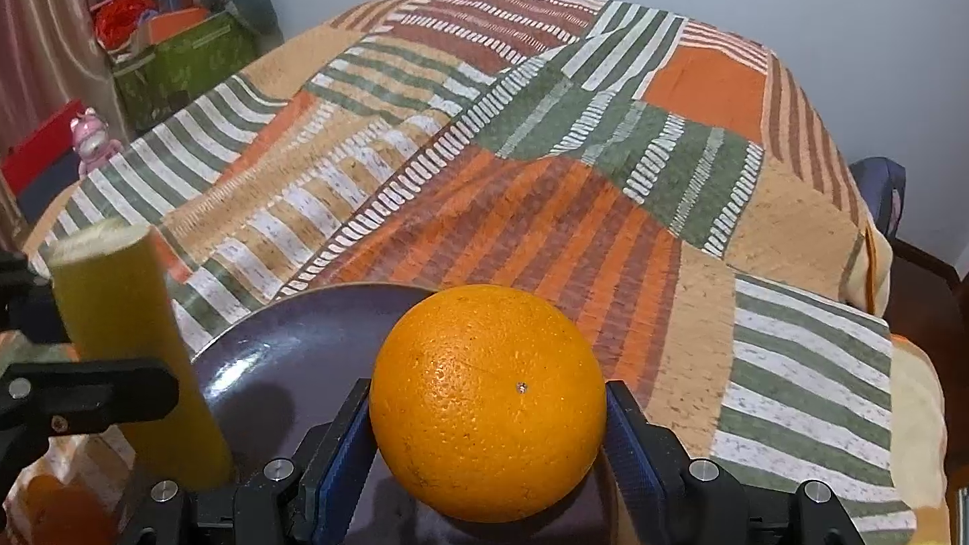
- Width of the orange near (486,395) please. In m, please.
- 0.058m wide.
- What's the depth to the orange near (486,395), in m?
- 0.086m.
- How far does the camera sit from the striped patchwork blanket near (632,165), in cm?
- It's about 25.2cm away.
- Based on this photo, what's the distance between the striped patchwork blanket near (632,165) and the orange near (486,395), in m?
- 0.217m
